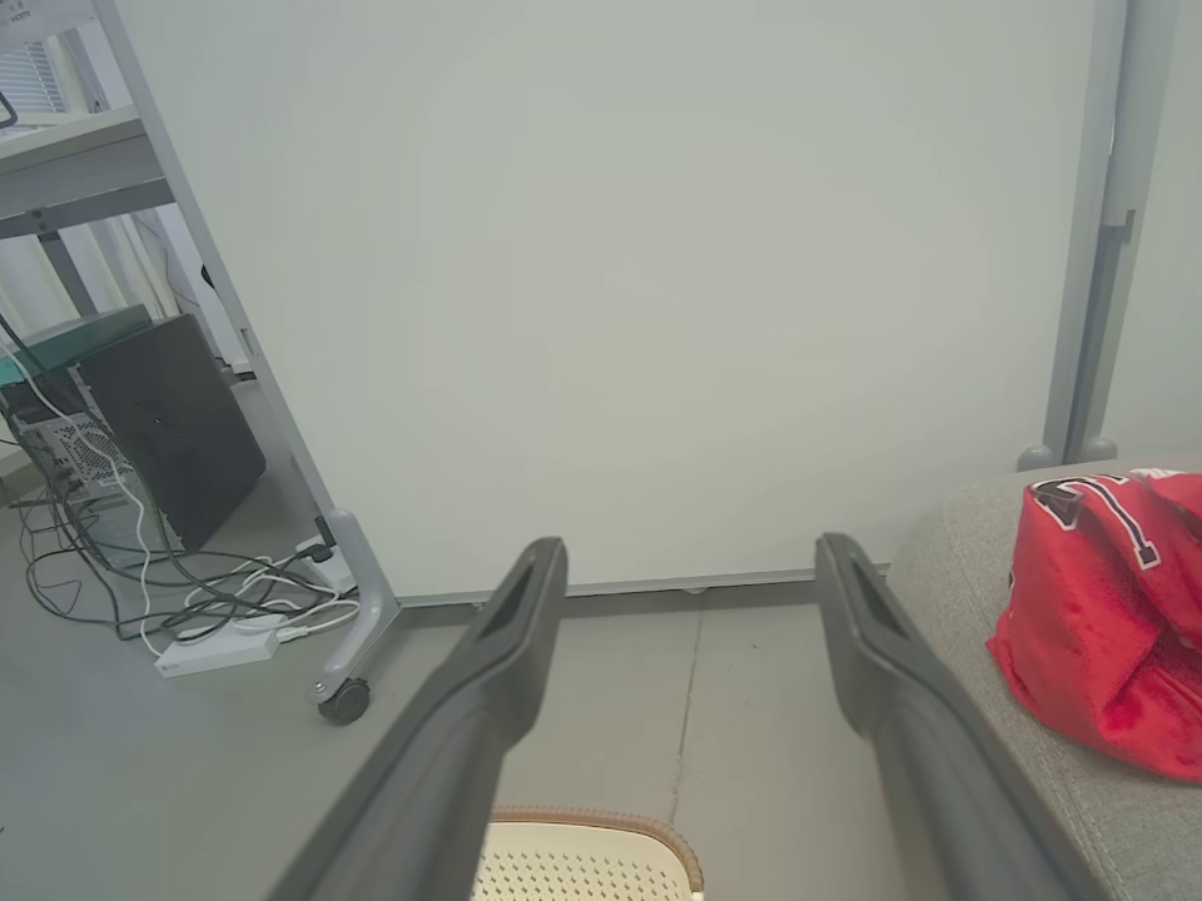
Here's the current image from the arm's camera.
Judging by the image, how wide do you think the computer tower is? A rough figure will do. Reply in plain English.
That'd be about 0.5 metres.
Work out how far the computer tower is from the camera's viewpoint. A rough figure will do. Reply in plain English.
I'd estimate 1.3 metres.
